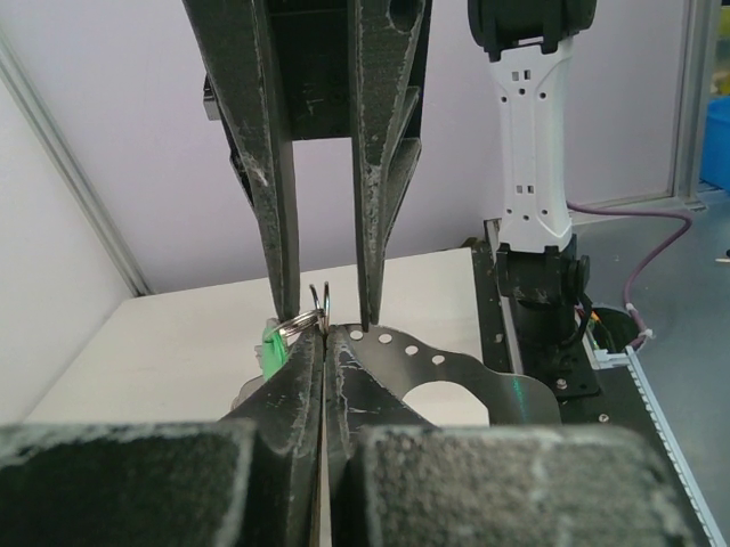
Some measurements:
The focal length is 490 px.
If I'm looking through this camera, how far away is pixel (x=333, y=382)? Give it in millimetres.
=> 97 mm
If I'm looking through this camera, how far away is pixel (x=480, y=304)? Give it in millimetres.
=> 703 mm
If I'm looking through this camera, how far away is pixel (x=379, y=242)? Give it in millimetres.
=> 133 mm
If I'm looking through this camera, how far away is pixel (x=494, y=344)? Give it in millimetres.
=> 632 mm
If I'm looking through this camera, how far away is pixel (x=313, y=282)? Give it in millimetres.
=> 867 mm
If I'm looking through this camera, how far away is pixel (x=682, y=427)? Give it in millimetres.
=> 474 mm
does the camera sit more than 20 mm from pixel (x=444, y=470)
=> yes
